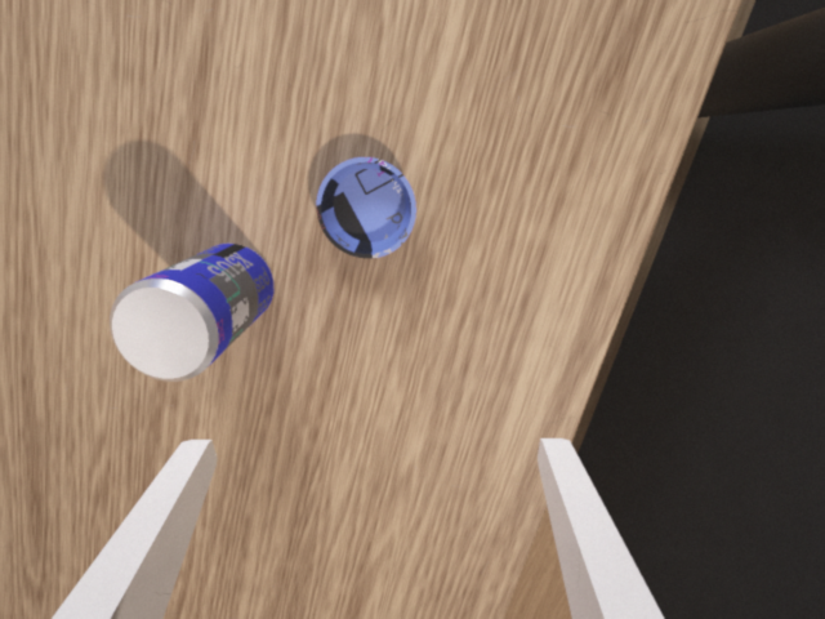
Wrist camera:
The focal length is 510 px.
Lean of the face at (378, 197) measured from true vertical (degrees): 90°
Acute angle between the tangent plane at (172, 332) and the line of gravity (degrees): 90°
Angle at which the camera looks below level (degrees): 72°
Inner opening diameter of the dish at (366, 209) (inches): 3 in
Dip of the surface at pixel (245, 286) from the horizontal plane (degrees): 90°
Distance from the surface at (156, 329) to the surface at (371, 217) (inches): 7 in
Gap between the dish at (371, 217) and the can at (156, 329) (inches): 2 in
